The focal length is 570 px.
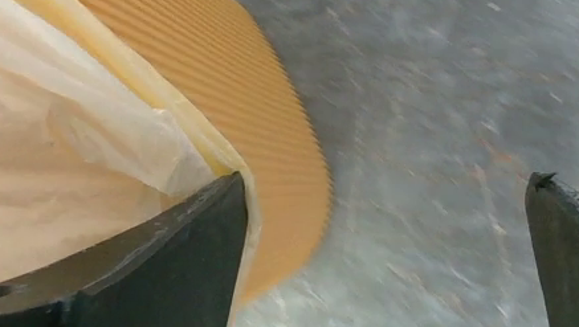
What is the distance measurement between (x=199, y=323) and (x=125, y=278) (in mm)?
34

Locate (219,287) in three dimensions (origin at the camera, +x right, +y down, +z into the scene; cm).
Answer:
(-1.4, 2.7, 13.1)

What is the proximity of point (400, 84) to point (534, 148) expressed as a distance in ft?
0.277

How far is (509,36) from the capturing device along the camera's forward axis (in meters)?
0.303

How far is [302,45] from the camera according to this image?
0.351 m

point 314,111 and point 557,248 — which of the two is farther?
point 314,111

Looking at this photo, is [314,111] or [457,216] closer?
[457,216]

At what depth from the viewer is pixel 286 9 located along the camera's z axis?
0.356 meters

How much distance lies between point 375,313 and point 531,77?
0.160 metres

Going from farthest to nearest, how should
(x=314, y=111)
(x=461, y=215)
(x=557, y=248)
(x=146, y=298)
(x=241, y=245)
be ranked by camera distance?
(x=314, y=111) → (x=461, y=215) → (x=241, y=245) → (x=557, y=248) → (x=146, y=298)

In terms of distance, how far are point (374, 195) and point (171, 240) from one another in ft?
0.774

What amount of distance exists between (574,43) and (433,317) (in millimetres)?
171

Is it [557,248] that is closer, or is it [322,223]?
[557,248]

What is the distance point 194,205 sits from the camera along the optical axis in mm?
123

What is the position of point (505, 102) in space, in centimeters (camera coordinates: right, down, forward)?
(12.0, -3.4, 30.3)

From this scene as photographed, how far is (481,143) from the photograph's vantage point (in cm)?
30.8

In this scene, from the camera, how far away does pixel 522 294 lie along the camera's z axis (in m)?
0.298

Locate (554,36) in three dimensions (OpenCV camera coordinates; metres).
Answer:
(0.146, -0.070, 0.293)

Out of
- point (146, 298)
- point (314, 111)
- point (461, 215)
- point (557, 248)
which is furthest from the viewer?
point (314, 111)

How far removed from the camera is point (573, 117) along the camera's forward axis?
0.289 m

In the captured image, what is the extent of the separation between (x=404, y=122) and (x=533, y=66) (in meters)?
0.079

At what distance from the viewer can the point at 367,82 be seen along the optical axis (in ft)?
1.097

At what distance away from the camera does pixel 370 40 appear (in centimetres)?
33.4
